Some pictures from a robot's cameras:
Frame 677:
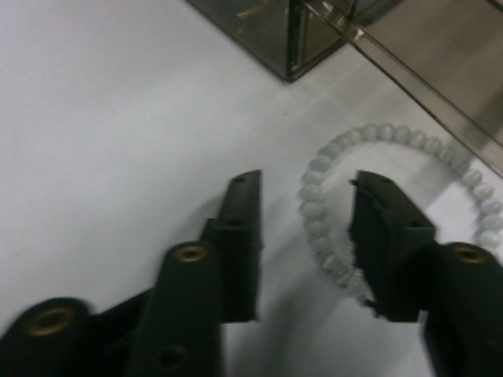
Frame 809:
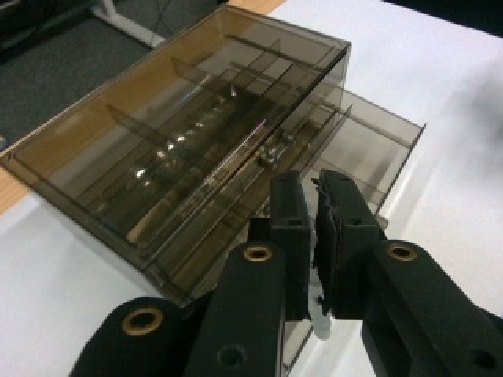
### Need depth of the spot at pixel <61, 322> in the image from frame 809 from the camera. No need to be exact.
27 centimeters

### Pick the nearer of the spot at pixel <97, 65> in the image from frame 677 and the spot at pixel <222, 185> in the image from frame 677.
the spot at pixel <222, 185> in the image from frame 677

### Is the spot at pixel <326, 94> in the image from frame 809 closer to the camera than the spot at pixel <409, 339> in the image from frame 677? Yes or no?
no

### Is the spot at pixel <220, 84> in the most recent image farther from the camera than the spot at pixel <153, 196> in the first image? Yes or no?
yes

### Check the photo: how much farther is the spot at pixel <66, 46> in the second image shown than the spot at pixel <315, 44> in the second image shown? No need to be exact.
135 centimeters

